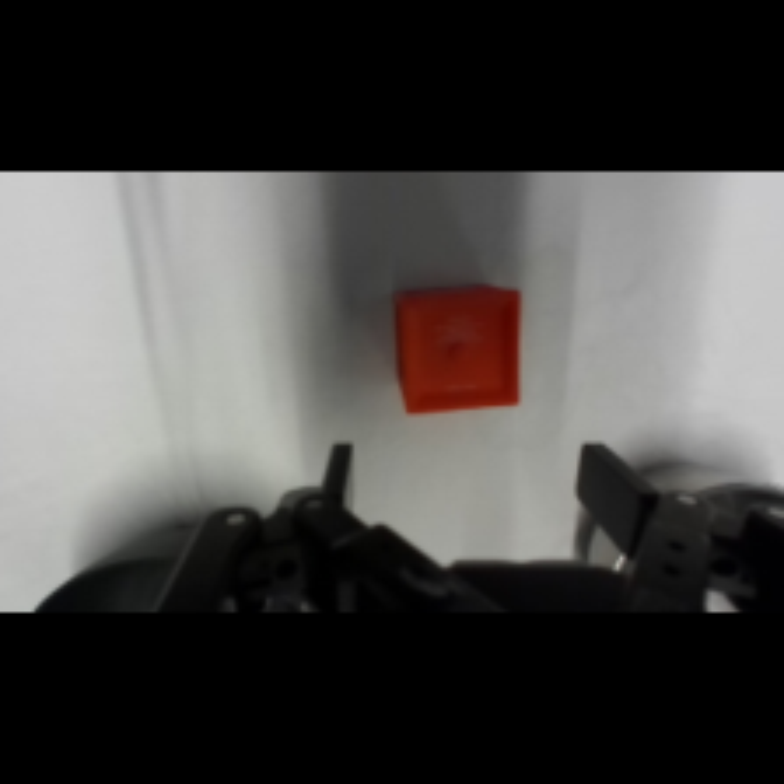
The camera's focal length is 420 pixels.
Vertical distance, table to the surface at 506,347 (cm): 5
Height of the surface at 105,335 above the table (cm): 0
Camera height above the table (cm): 25
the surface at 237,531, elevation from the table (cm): 16
